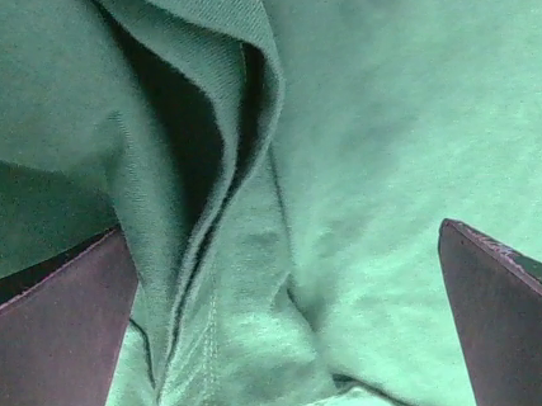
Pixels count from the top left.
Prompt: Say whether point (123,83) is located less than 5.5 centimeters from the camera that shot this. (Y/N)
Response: N.

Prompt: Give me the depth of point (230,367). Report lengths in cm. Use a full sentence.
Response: From where the picture was taken, point (230,367) is about 19.4 centimeters away.

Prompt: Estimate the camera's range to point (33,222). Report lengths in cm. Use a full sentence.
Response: In this image, the depth of point (33,222) is roughly 13.3 centimeters.

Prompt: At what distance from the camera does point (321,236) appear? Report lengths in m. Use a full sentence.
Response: The range from the camera to point (321,236) is 0.180 meters.

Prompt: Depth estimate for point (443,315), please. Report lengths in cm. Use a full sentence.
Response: Measured from the camera, point (443,315) is 21.5 centimeters away.

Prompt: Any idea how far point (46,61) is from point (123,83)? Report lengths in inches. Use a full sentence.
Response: Taking depth into account, point (46,61) and point (123,83) are 0.7 inches apart.

